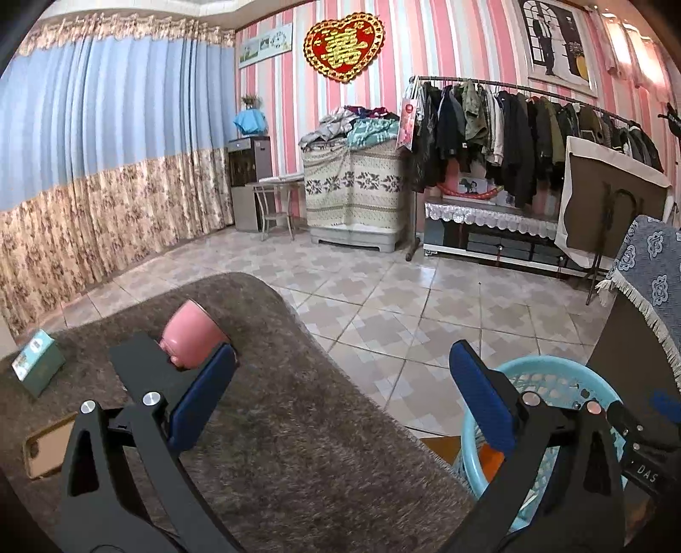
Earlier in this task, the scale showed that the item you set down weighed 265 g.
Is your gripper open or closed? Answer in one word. Open
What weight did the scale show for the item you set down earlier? 265 g
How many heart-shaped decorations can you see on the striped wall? Just one
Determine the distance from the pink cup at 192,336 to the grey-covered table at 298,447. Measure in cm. 16.7 cm
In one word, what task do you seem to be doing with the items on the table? Tidying
